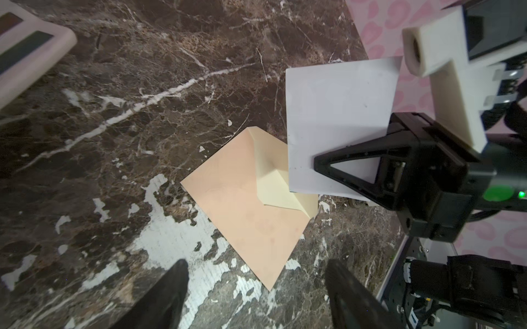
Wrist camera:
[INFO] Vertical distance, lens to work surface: 0.209 m
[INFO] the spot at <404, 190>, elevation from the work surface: 0.142 m
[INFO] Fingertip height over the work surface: 0.120 m
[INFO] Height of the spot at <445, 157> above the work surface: 0.173 m
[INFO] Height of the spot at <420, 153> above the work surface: 0.161 m
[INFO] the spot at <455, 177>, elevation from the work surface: 0.176 m
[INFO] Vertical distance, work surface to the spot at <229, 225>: 0.000 m
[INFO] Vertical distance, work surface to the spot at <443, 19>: 0.193 m
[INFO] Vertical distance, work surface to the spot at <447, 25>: 0.194 m
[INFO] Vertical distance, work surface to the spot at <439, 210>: 0.163 m
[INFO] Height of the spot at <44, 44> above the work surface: 0.039 m
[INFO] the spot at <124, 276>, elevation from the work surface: 0.000 m
